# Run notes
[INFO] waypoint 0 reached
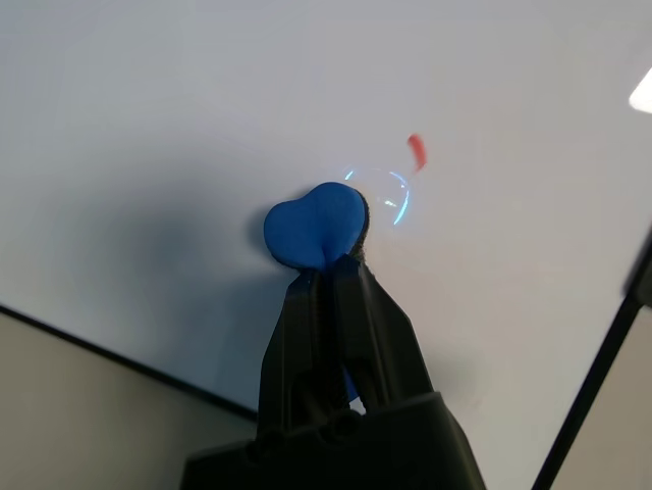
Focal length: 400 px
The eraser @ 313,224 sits 13 centimetres from the camera.
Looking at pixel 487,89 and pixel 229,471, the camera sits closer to pixel 229,471.
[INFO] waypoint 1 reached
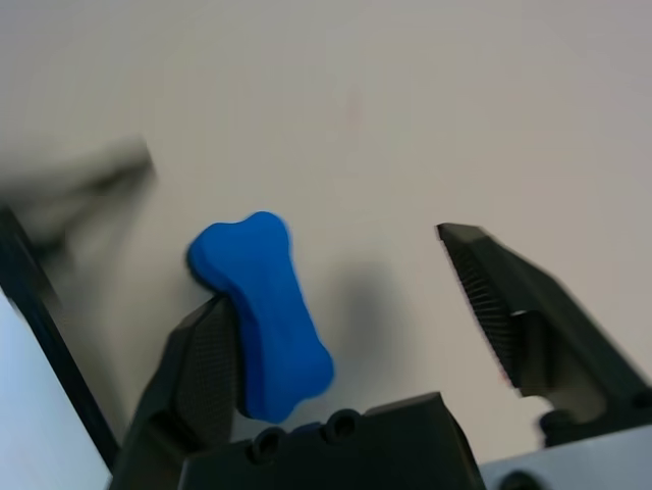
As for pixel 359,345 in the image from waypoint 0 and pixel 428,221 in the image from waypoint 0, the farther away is pixel 428,221 in the image from waypoint 0.
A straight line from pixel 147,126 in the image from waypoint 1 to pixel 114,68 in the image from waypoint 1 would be 3 centimetres long.
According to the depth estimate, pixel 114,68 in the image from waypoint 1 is 18 centimetres from the camera.
